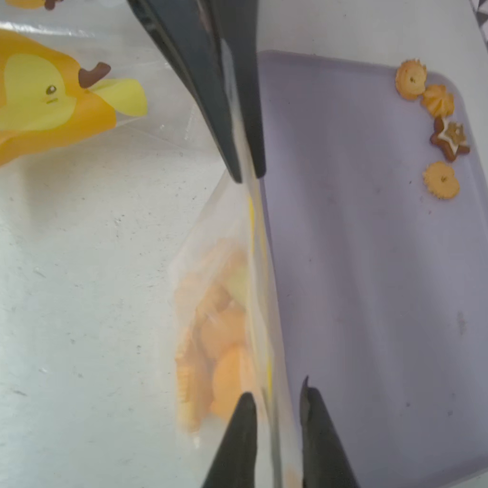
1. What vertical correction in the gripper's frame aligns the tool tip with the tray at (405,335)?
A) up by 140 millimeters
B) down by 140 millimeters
B
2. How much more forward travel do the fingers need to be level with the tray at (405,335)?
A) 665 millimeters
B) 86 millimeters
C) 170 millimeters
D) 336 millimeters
C
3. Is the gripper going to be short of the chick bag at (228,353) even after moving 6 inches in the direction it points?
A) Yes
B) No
B
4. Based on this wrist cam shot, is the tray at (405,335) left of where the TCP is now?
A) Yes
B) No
B
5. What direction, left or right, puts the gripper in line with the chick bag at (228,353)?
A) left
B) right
A
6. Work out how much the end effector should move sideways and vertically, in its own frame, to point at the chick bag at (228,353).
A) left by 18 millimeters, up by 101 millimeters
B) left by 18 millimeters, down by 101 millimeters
B
